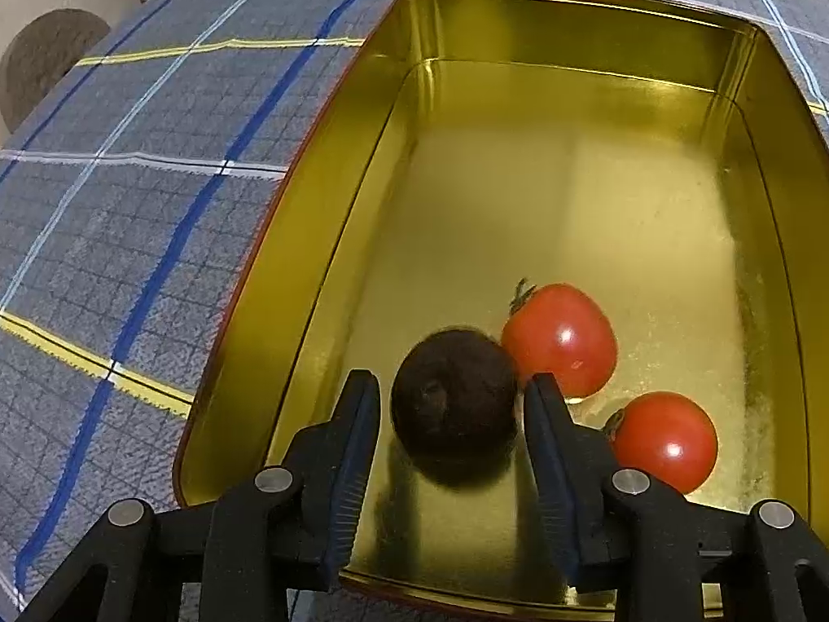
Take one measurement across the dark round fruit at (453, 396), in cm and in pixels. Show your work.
Physical size ~ 3.4 cm
Edges: (453, 328), (453, 456)
Apparent size = 456 - 328 = 128 px
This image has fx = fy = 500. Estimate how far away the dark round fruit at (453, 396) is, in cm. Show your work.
Distance = focal length * physical size / apparent size = 500 * 3.4 / 128 = 13.3 cm
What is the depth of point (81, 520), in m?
0.126
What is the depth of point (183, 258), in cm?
19.2
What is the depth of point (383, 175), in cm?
20.6
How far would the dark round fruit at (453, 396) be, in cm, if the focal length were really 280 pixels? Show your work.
Distance = focal length * physical size / apparent size = 280 * 3.4 / 128 = 7.4 cm
